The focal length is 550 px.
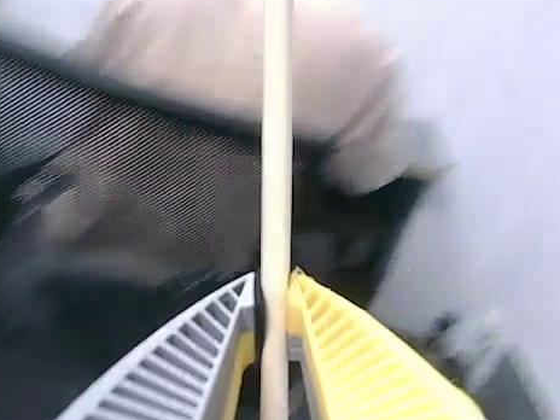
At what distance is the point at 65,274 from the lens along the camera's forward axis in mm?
666

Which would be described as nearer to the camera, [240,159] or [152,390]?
[152,390]

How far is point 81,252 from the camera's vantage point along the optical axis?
68.1cm

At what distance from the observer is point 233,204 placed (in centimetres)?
64.4

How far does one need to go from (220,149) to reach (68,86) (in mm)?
172

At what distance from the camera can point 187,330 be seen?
109 mm

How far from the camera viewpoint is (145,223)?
660mm

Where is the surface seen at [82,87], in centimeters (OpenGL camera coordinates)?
(-20.9, 13.0, -58.8)

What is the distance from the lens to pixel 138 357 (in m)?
0.098

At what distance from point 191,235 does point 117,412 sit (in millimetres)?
583

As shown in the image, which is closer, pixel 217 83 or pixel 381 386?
pixel 381 386

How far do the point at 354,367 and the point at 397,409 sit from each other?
0.039 ft

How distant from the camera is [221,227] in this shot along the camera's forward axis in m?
0.660

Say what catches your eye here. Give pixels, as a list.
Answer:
- chopstick [276,86]

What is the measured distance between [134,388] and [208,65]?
0.558 metres

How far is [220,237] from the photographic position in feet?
2.188

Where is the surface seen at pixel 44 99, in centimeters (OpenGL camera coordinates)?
(-25.3, 11.9, -59.7)
